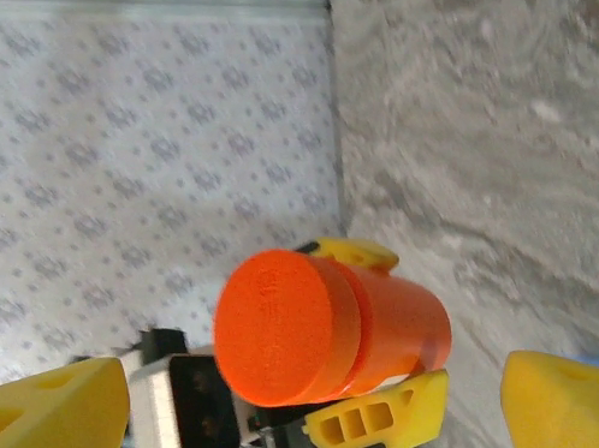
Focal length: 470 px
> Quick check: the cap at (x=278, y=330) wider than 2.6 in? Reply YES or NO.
NO
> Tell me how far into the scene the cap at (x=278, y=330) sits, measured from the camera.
151 mm
